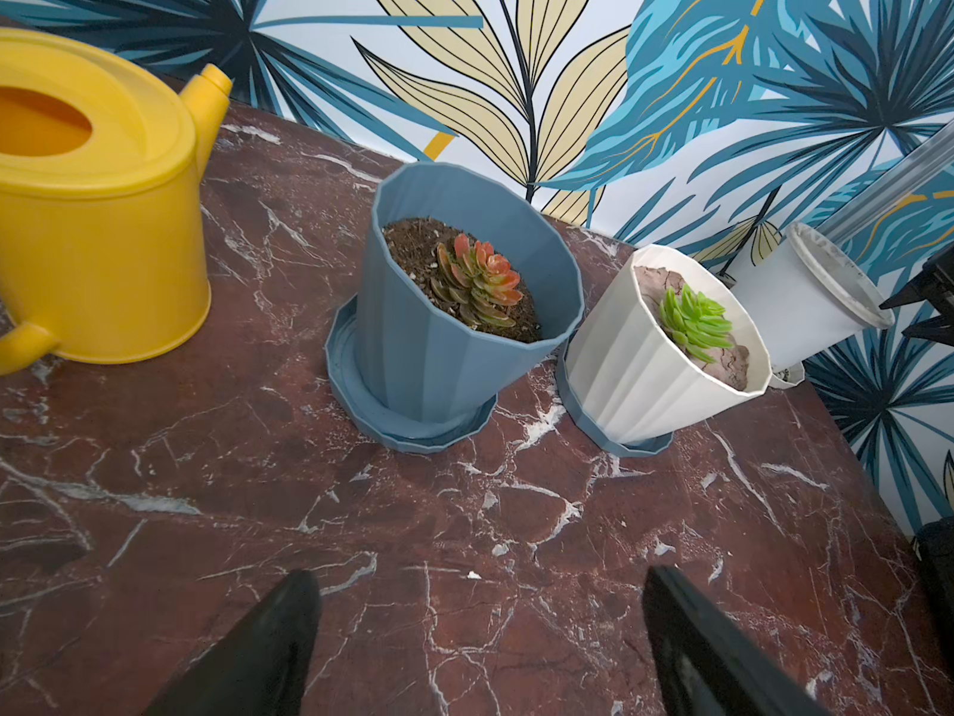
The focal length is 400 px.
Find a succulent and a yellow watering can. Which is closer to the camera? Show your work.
Succulent: pixel (476, 284), depth ≈ 24.5 cm
Yellow watering can: pixel (54, 202), depth ≈ 15.4 cm
Depths: 15.4 < 24.5
Closer to the camera: yellow watering can
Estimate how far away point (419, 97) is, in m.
0.445
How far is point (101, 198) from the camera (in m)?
0.161
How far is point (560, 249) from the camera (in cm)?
27.6
